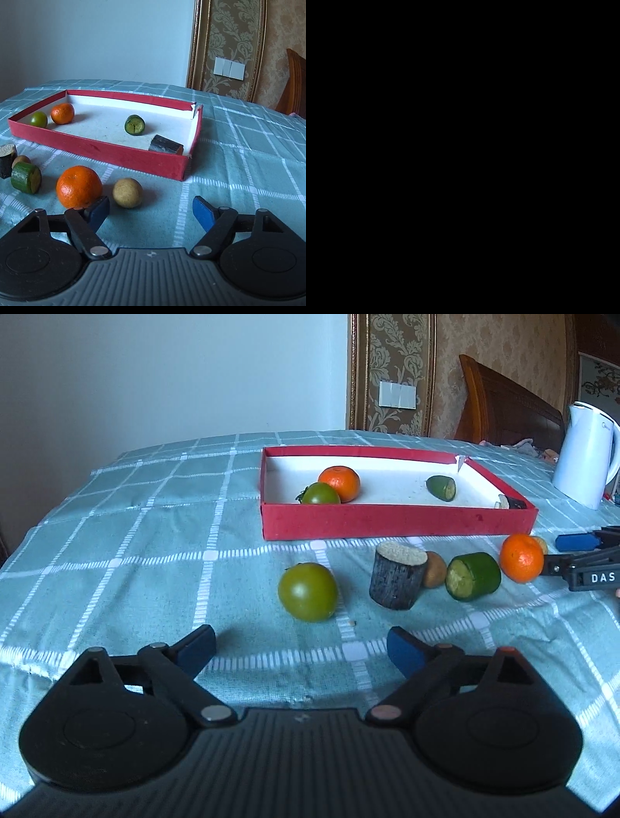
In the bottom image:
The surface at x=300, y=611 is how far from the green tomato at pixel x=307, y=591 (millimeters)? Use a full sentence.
The surface at x=300, y=611 lies at a distance from the green tomato at pixel x=307, y=591 of about 12 mm.
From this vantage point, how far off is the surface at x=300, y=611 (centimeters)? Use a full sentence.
The distance between the lens and the surface at x=300, y=611 is 16.0 cm.
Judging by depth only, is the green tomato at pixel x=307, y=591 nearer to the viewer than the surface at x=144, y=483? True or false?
true
